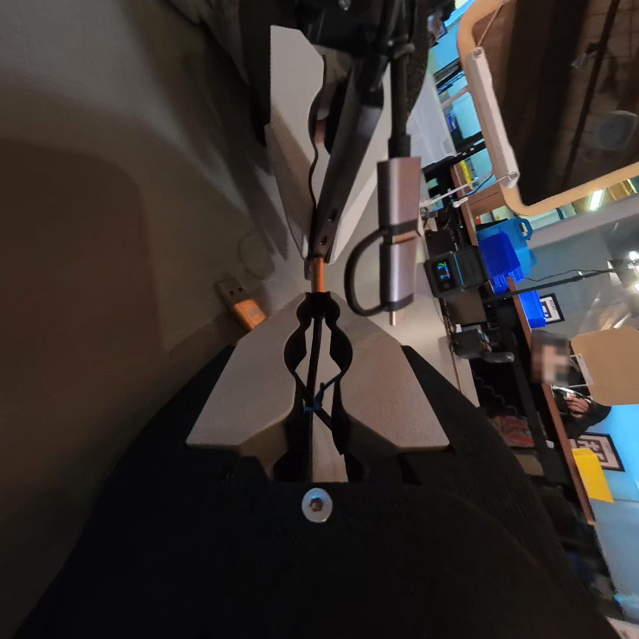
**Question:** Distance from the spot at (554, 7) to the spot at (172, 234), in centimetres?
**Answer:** about 467.1 centimetres

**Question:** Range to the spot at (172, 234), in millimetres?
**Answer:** about 118 millimetres

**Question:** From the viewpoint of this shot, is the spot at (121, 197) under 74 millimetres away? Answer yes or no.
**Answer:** no

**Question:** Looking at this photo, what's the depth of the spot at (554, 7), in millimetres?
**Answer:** about 2677 millimetres

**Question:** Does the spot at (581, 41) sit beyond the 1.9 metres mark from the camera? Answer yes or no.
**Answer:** yes

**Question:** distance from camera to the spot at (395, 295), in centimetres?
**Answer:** about 9.4 centimetres

